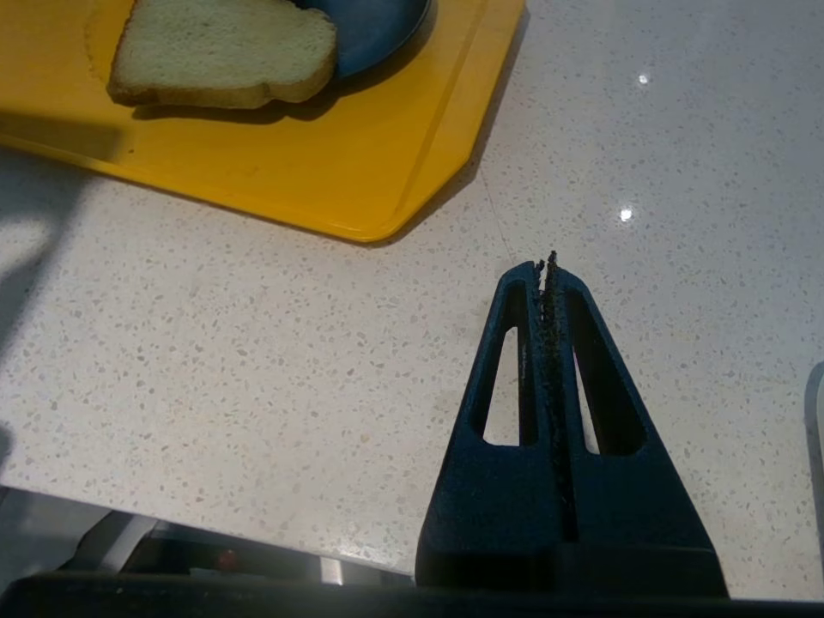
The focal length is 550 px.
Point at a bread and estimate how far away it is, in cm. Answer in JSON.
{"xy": [211, 52], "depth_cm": 33.4}
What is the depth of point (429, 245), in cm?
33.3
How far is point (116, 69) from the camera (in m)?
0.333
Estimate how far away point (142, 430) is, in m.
0.283
